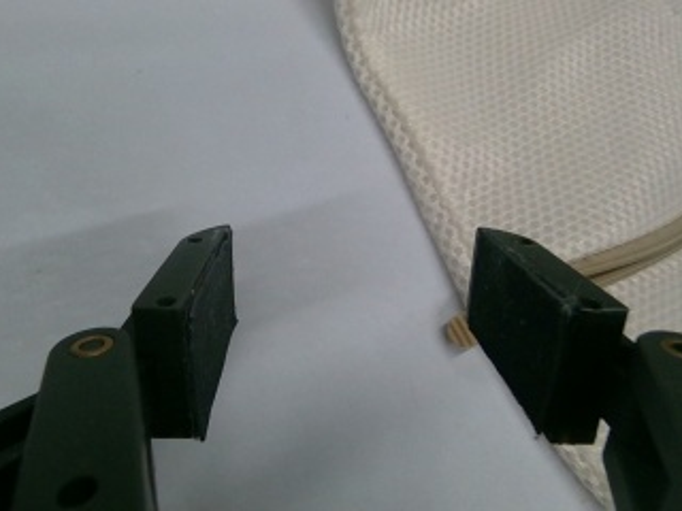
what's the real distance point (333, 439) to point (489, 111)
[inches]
5.7
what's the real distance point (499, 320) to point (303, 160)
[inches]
3.6
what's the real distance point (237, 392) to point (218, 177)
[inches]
2.6
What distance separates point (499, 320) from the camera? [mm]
93
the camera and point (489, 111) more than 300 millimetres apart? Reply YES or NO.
NO
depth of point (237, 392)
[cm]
12.8
